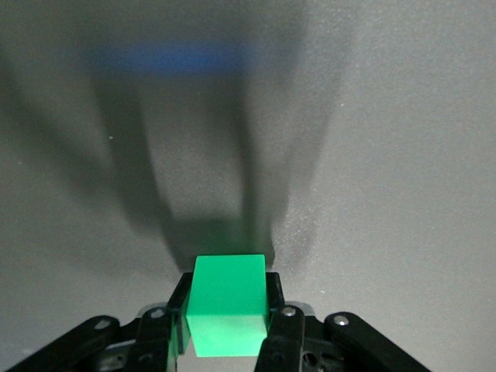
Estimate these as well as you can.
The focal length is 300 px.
Is the green cube small enough across to fit a 1.4 cm opening? Answer in JSON. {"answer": false}
